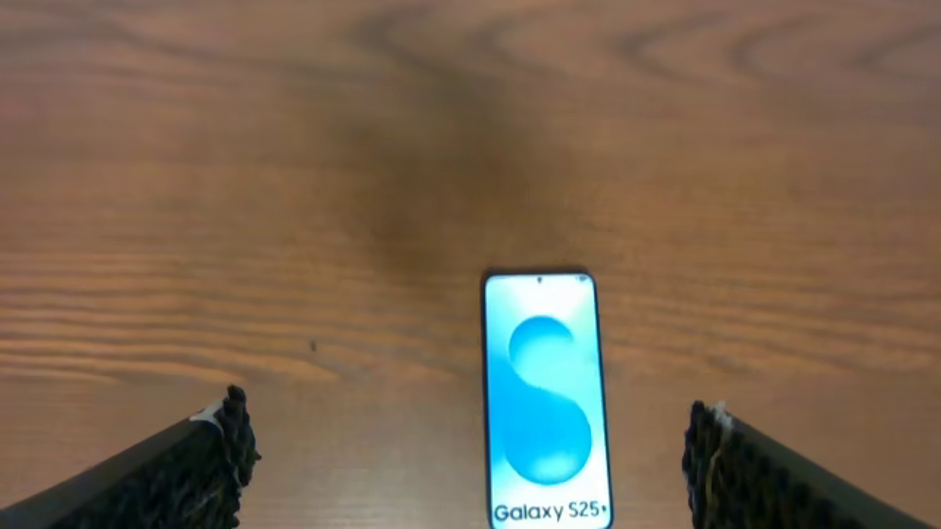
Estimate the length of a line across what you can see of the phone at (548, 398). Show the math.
Real size ≈ 7.4 cm
Edge pixels: (486, 401), (603, 397)
Size in pixels = √((603 - 486)² + (401 - 397)²) = 117 px
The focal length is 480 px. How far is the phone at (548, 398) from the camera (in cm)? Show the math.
Depth = focal length · real size / size in pixels = 480 · 7.4 / 117 = 30.4 cm
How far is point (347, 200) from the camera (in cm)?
32.4
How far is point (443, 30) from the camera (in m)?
0.360
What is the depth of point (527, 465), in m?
0.287
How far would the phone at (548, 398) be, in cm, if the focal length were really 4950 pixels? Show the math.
Depth = focal length · real size / size in pixels = 4950 · 7.4 / 117 = 313.1 cm
